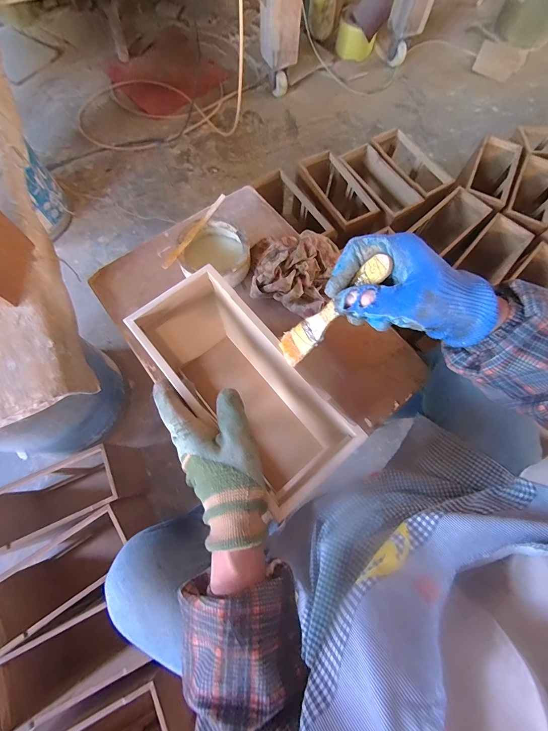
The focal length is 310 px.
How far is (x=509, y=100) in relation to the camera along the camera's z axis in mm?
1362

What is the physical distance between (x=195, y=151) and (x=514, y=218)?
1204mm

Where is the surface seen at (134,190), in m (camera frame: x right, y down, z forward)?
(-0.554, -0.694, 1.213)

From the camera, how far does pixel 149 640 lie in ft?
1.208

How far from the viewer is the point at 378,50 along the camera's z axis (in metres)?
1.468

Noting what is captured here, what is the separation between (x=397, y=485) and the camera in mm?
480

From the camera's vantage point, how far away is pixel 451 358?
329 millimetres

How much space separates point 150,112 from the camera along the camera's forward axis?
4.372 feet

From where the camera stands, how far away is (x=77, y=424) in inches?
30.21

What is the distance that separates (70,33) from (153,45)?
1.429 feet

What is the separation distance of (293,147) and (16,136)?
978mm

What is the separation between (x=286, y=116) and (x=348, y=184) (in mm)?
624

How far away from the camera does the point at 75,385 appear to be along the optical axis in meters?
0.507

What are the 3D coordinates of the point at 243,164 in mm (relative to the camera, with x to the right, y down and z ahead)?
(-124, -814, 1240)

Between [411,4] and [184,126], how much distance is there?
3.350ft

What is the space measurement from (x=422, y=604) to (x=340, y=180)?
1149 millimetres

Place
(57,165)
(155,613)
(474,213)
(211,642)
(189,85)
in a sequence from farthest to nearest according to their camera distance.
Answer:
(189,85)
(57,165)
(474,213)
(155,613)
(211,642)

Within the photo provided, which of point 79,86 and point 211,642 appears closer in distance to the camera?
point 211,642

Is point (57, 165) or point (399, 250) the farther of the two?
point (57, 165)

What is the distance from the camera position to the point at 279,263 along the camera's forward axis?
21.04 inches

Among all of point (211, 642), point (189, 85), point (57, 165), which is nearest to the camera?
point (211, 642)

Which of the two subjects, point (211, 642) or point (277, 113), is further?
point (277, 113)

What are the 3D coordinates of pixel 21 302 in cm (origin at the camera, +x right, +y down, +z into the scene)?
(-42.7, -10.7, 51.8)
